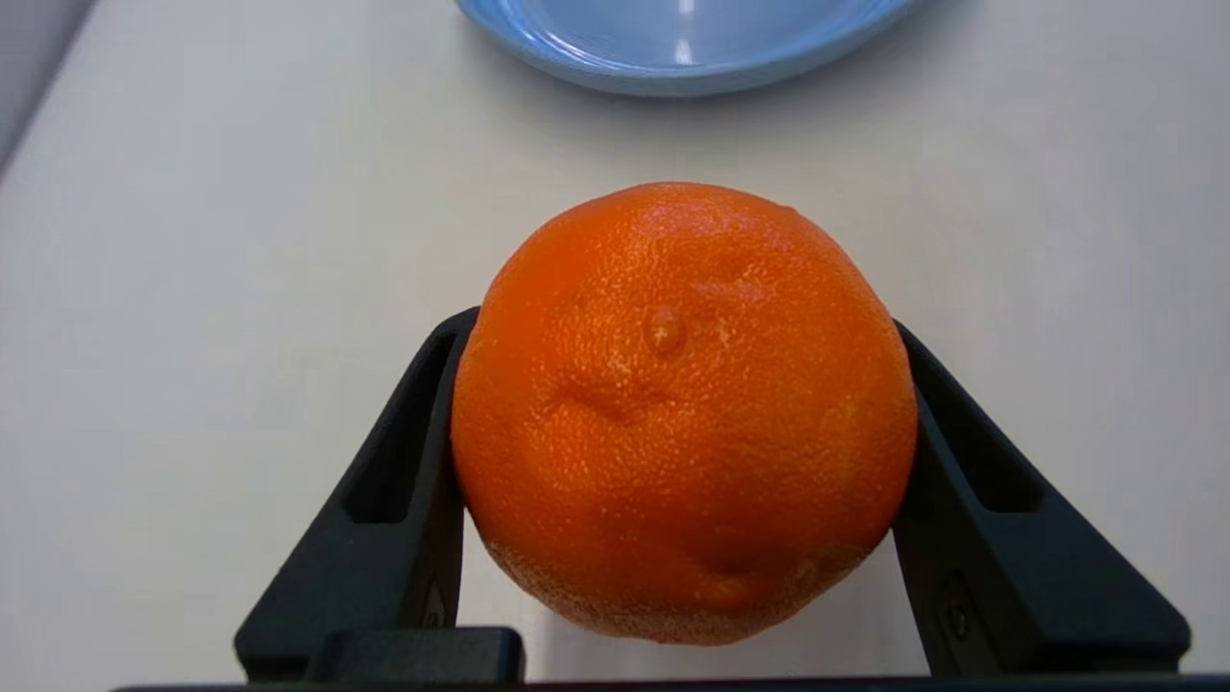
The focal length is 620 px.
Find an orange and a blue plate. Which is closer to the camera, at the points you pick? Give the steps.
Orange: pixel (685, 416), depth ≈ 7.1 cm
Blue plate: pixel (626, 46), depth ≈ 23.0 cm
Depths: 7.1 < 23.0
Closer: orange
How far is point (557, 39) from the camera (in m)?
0.23
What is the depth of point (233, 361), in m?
0.21
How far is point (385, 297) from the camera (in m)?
0.21
